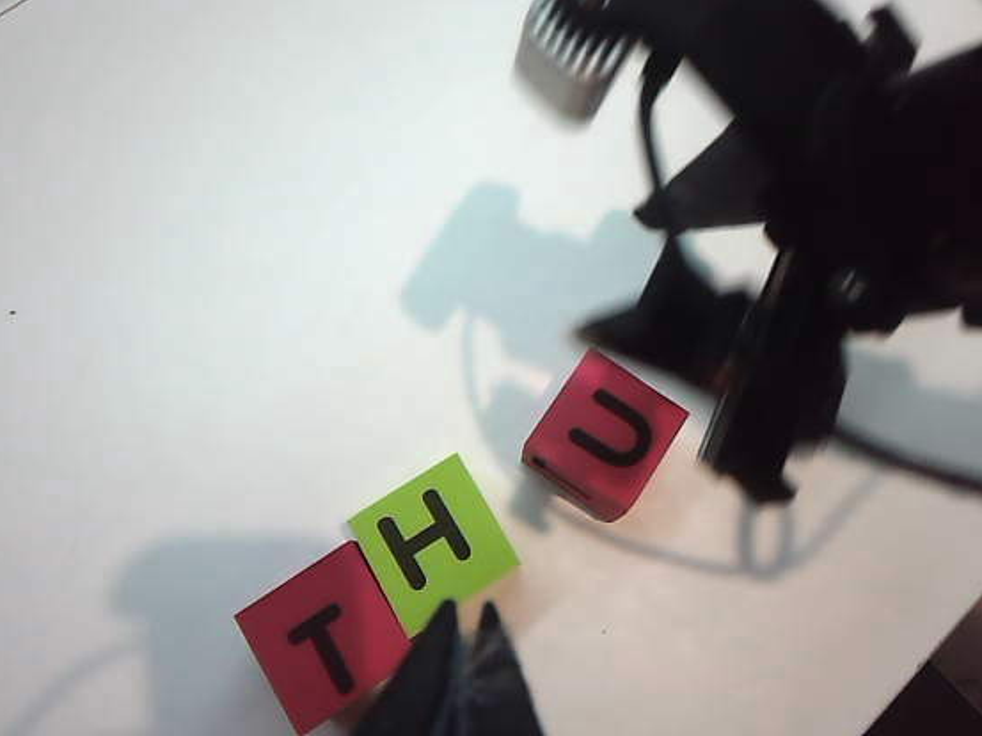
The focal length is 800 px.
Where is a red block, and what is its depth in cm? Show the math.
Pixel: (597, 443)
Edges: (551, 403), (653, 472)
Apparent size = sqrt((653 - 551)^2 + (472 - 403)^2) = 123 px
Real size: about 4.9 cm
Depth = focal length * real size / apparent size = 800 * 4.9 / 123 = 31.9 cm
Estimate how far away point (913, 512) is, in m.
0.381
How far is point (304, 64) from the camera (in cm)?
43.9
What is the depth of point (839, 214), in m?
0.201
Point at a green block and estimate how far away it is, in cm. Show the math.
Pixel: (432, 539)
Edges: (376, 578), (489, 510)
Apparent size = sqrt((489 - 376)^2 + (578 - 510)^2) = 132 px
Real size: about 5.0 cm
Depth = focal length * real size / apparent size = 800 * 5.0 / 132 = 30.3 cm
